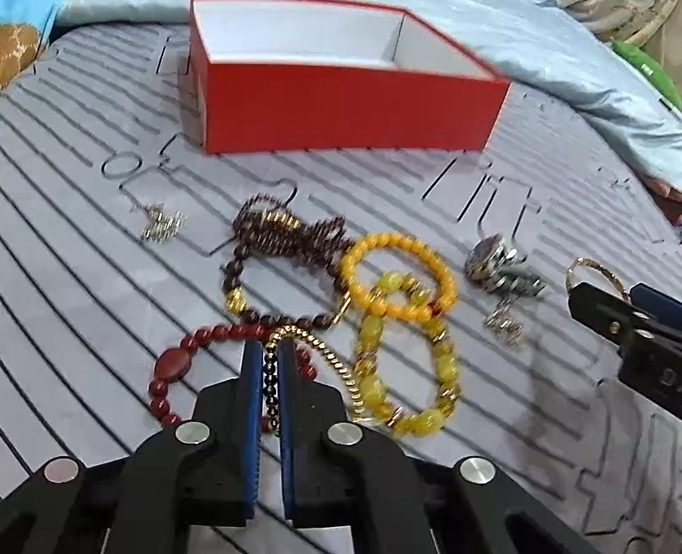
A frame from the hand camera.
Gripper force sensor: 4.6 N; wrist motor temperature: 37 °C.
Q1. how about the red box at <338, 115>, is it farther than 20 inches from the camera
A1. no

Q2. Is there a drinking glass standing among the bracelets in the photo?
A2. No, there is not.

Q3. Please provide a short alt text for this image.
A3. Robotic grippers reach towards beaded bracelets and other jewellery lying in front of an open red box.

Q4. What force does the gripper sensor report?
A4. The gripper sensor reports a force of 4.6 N.

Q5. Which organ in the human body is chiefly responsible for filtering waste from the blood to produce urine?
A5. The kidney.

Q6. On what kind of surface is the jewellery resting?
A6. The jewellery is resting on a pale grey fabric printed with dark lines and outlined shapes.

